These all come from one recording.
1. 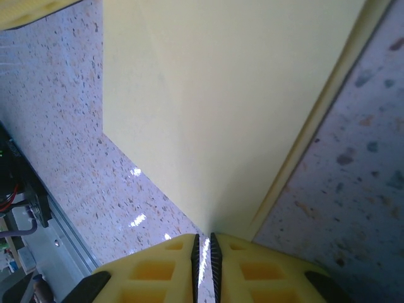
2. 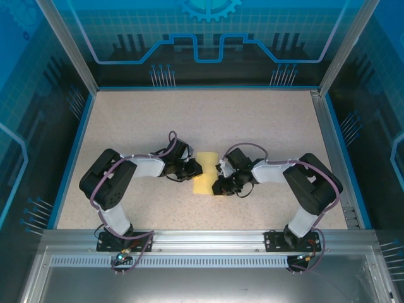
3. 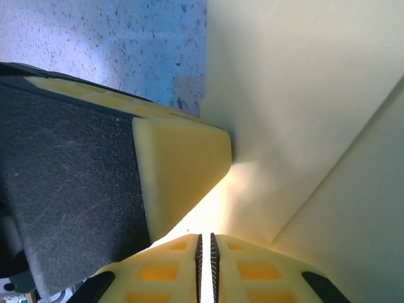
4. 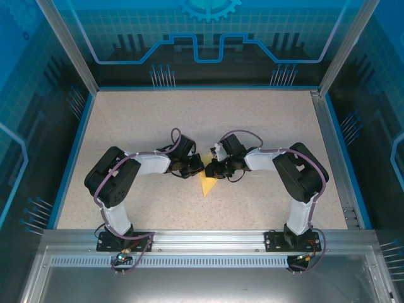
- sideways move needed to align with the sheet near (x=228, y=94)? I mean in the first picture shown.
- 0.6 centimetres right to line up with the sheet near (x=228, y=94).
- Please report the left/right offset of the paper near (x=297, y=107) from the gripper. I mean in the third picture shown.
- 2.6 centimetres right, more or less.
